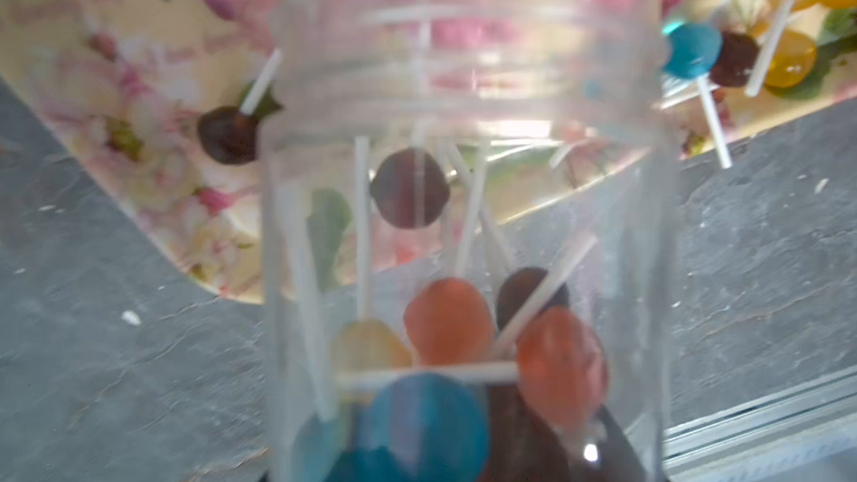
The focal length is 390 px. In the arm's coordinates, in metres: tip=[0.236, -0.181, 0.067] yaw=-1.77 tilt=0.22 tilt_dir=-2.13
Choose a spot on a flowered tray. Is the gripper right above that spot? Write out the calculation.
Flowered tray: at (121, 33)
Where the gripper would land: (429, 267)
Gap right in the picture ≈ -0.065 m
Gap up in the picture ≈ 0.077 m
Picture right, in the arm's axes = (cos(yaw), sin(yaw)) = (cos(-1.77), sin(-1.77)) = (-0.198, -0.980)
Picture up, in the arm's axes = (-sin(yaw), cos(yaw)) = (0.980, -0.198)
Move = gap right × picture right + gap up × picture up = -0.065 × (-0.198, -0.980) + 0.077 × (0.980, -0.198) = (0.088, 0.048) m
New position = tip + move = (0.236, -0.181) + (0.088, 0.048) = (0.324, -0.133) m
Length of the move = √(0.088² + 0.048²) = 0.100 m
Lined up (within 0.02 m)? 0.100 ≥ 0.02, so no
